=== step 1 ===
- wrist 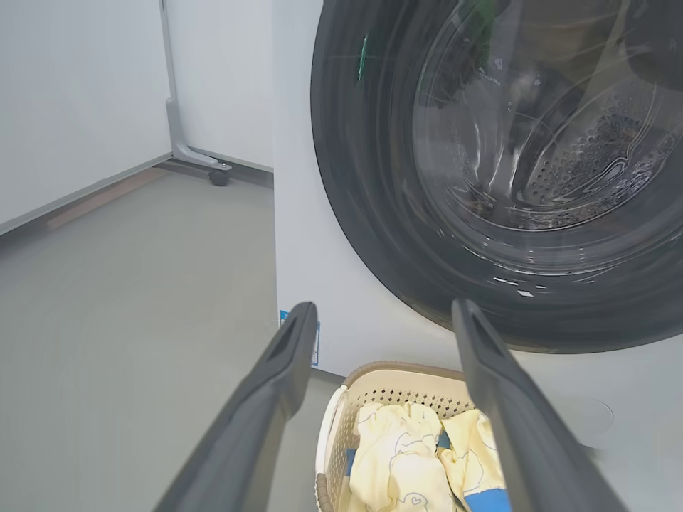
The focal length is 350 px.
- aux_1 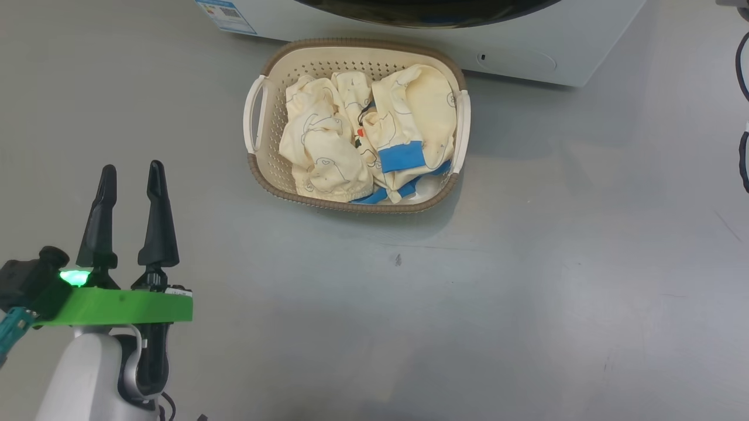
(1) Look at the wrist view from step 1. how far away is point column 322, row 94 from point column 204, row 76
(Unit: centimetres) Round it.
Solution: 86 cm or so.
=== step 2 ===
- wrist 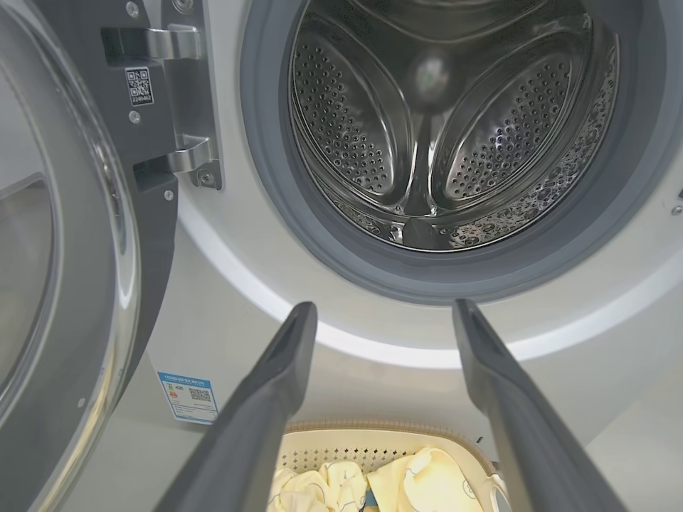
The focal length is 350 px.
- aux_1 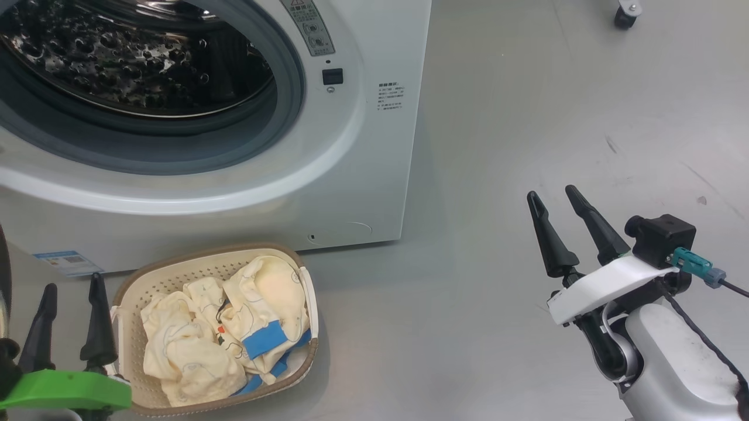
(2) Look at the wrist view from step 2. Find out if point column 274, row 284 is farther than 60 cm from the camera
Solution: No
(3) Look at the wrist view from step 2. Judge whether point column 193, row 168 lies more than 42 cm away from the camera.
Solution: No
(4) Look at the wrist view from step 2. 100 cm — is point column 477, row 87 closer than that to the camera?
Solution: Yes
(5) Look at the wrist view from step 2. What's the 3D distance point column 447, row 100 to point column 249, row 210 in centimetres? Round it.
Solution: I get 33 cm.
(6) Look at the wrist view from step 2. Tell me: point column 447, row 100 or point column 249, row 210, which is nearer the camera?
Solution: Point column 249, row 210, by the look of it.
